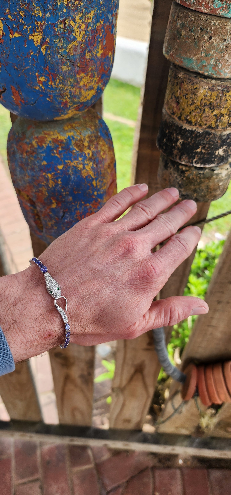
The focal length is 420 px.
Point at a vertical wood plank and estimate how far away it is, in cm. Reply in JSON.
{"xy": [133, 382], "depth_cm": 86.6}
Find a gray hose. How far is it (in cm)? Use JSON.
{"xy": [165, 356], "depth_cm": 73.2}
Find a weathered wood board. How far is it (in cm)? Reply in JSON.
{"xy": [73, 383], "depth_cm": 86.8}
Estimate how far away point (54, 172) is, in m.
0.514
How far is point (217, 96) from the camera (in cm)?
46.3
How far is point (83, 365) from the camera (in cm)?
82.3
